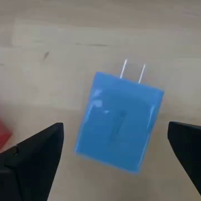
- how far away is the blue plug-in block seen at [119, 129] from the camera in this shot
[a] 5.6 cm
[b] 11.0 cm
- b
